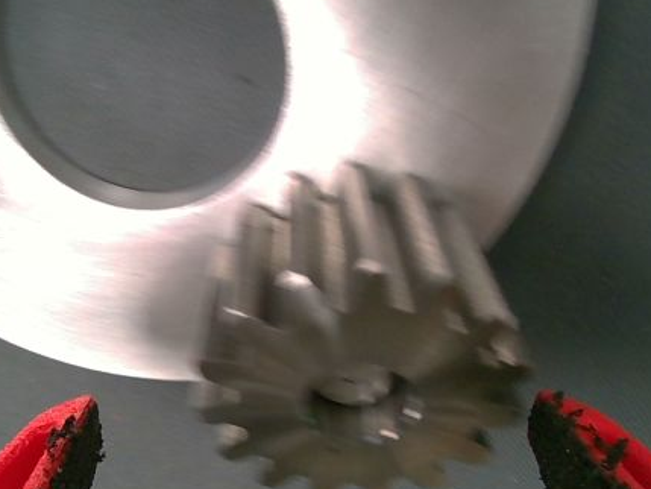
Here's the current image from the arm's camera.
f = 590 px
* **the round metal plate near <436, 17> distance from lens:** 0.086 m.
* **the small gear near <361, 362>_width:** 0.044 m.
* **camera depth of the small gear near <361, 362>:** 0.084 m.
